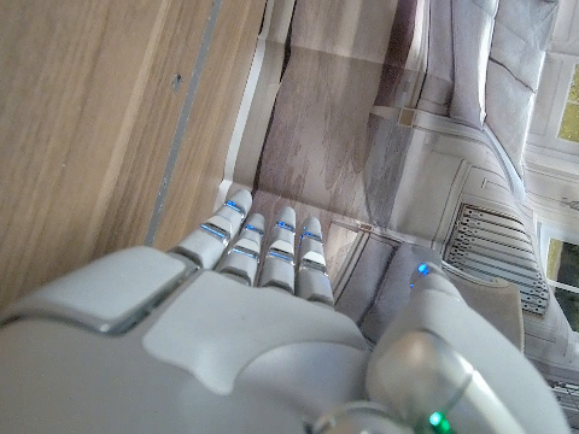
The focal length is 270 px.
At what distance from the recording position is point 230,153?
46.8 centimetres

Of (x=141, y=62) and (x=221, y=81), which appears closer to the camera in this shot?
(x=141, y=62)

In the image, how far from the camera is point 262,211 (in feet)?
1.514

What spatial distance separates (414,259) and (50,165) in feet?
1.501

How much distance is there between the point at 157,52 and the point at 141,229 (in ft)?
0.433

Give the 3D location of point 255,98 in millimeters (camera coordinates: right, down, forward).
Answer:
(-56, -189, 475)

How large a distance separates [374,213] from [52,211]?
410 millimetres

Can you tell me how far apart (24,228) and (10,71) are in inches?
2.54

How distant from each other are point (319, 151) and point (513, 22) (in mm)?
504

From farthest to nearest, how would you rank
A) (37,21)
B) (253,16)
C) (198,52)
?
(253,16), (198,52), (37,21)

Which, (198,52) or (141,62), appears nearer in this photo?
(141,62)

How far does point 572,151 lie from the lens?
1.656 feet

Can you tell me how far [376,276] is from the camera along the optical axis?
436mm

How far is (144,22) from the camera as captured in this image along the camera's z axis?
0.619ft

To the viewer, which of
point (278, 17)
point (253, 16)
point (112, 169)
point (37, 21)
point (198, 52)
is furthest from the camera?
point (278, 17)

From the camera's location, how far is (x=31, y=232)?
0.146 meters

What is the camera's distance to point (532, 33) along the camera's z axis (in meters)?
0.532

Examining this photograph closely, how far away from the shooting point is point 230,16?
0.335m

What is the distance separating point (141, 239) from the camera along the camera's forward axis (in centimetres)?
25.3

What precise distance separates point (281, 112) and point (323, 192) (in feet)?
0.485

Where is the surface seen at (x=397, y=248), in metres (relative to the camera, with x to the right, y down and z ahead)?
(0.190, 0.052, 0.447)

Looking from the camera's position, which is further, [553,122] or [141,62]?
[553,122]

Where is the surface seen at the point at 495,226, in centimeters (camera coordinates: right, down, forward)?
(34.4, 1.4, 41.1)
